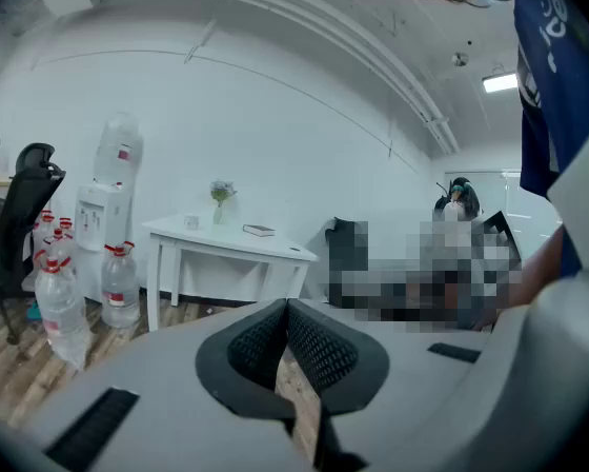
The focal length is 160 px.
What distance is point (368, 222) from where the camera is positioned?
6.406ft

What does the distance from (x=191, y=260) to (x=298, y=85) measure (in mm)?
2006

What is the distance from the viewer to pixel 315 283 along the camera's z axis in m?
1.80

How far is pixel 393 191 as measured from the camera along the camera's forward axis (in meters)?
2.08

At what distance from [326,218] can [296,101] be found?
1257 millimetres

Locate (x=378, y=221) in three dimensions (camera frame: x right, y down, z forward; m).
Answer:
(1.138, -0.181, 2.027)

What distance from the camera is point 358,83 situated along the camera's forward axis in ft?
5.02

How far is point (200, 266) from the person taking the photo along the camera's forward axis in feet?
4.12

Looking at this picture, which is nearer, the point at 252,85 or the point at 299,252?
the point at 299,252

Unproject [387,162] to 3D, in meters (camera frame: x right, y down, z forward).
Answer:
(1.325, -1.008, 1.934)

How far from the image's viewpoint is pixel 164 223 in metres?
0.68

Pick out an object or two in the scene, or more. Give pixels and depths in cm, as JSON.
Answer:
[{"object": "table", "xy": [234, 241], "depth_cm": 77.3}]

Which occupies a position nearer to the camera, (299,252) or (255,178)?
(299,252)

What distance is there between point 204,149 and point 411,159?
9.935 ft

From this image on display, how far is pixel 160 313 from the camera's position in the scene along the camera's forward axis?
1004 mm

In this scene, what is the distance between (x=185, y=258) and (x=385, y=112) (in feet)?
10.25

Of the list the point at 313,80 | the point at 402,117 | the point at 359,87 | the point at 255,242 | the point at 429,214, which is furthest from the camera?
the point at 429,214

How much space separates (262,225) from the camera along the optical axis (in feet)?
4.57
